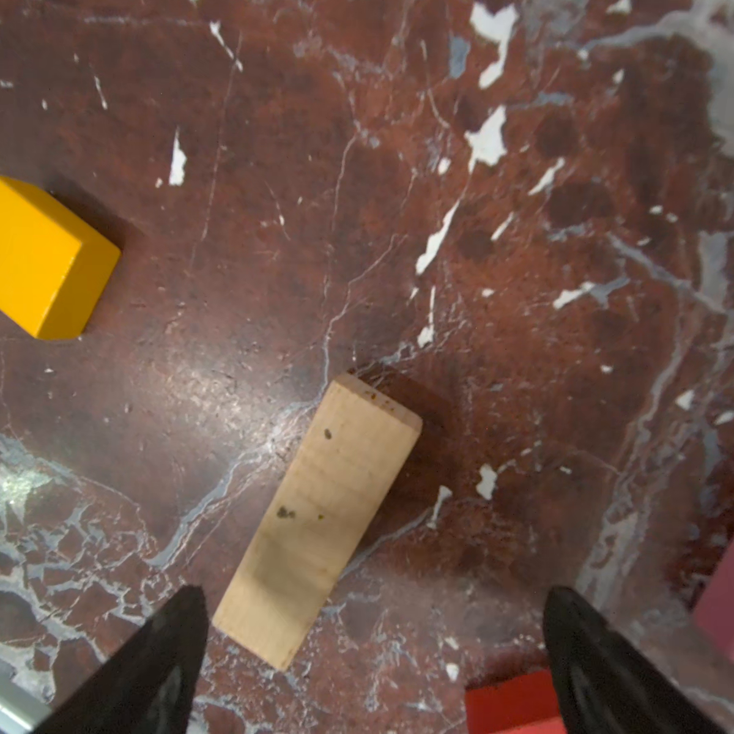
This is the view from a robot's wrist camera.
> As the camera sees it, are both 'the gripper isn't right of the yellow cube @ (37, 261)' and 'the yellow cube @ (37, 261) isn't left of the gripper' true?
no
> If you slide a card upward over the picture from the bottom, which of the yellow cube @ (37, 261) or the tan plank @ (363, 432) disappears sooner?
the tan plank
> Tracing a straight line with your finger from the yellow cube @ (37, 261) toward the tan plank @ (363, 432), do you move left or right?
right
